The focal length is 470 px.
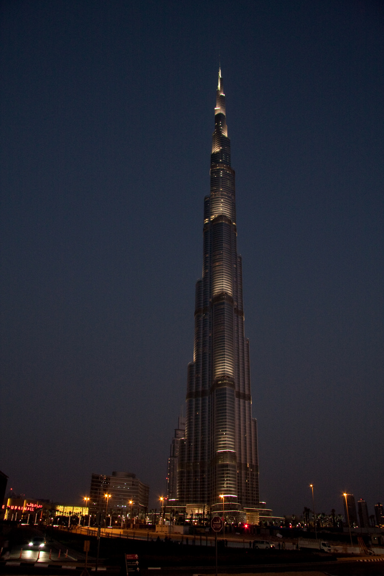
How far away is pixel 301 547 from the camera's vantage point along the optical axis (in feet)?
247

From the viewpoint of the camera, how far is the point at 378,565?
2053 inches

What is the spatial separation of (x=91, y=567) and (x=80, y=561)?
692 centimetres

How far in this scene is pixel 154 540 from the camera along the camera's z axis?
7812 cm

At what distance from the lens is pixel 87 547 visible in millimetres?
34281

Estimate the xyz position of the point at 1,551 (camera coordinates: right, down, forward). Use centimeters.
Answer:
(-2159, 2989, 5334)

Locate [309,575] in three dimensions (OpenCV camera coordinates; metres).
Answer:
(10.03, 24.54, 40.06)

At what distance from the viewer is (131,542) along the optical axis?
2429 inches

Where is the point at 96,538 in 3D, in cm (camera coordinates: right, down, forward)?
(-1425, 3728, 6994)

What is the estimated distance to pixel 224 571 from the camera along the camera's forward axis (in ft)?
137

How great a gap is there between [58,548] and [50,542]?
10559mm

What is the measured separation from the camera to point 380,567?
49375mm

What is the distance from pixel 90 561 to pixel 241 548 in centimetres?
2423

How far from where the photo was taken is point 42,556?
52312mm

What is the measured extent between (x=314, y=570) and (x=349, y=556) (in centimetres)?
2829

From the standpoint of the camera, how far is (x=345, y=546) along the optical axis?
78.9 metres

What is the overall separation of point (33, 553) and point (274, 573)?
29382mm

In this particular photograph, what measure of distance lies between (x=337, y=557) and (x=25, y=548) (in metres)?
42.4
